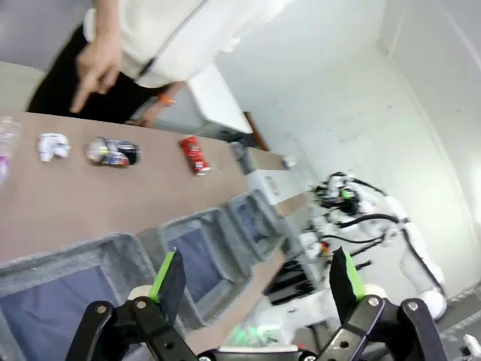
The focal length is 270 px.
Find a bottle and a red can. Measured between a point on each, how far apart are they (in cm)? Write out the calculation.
Bottle: at (10, 128), depth ≈ 34.8 cm
Red can: at (189, 144), depth ≈ 84.6 cm
Difference in the image plane ≈ 24.5 cm
Depth difference = 84.6 − 34.8 = 49.8 cm
Straight-line distance = √(difference in the image plane² + depth difference²) = √(24.5² + 49.8²) = 55.5 cm
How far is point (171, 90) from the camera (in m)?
0.87
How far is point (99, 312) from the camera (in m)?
0.09
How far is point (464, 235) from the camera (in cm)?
281.7
